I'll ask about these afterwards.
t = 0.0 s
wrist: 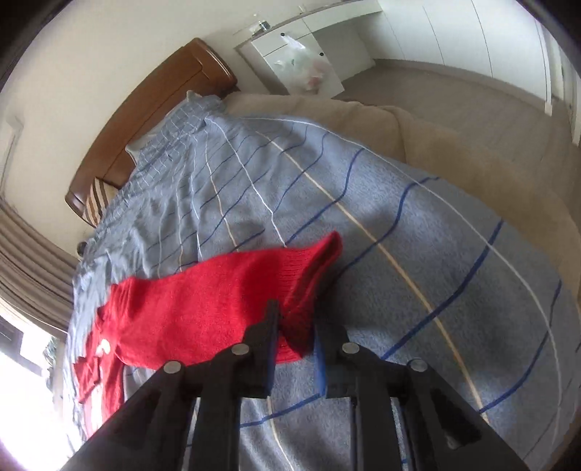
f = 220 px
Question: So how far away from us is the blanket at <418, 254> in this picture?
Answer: 3.9 inches

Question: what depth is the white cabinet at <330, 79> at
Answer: 48.1 inches

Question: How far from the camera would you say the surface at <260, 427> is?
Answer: 4.1 inches

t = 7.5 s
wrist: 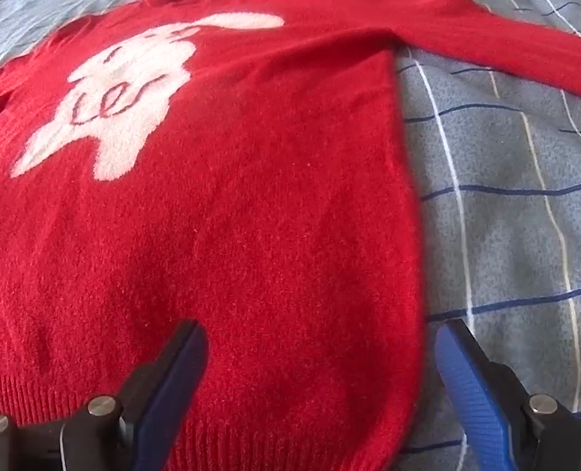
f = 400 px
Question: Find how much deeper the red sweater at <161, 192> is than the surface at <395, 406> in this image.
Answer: 1.7 inches

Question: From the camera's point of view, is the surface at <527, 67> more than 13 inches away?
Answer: No

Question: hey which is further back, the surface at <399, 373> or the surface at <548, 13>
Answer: The surface at <548, 13>

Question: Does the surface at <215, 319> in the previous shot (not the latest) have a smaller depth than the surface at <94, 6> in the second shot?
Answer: Yes

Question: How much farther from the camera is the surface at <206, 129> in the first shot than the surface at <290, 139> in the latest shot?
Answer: 17.4 inches

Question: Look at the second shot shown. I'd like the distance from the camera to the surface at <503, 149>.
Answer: 6.5 inches

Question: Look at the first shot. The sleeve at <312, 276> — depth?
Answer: 4.9 inches

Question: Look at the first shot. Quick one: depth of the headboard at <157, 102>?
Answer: 45.1 inches

